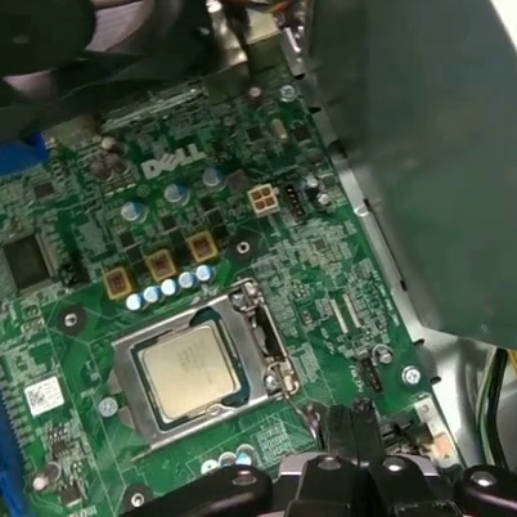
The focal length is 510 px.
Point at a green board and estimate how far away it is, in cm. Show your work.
Pixel: (311, 263)
Opposite edges: (100, 128), (232, 453)
Apparent size = √((232 - 100)² + (453 - 128)²) = 351 px
True size ≈ 14.5 cm
Distance = focal length × true size / apparent size = 510 × 14.5 / 351 = 21.1 cm
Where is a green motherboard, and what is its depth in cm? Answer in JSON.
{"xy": [174, 282], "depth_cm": 20.4}
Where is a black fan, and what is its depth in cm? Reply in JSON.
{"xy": [14, 50], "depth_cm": 12.6}
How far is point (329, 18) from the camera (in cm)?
17.2
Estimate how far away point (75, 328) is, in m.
0.205
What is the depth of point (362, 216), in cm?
22.7
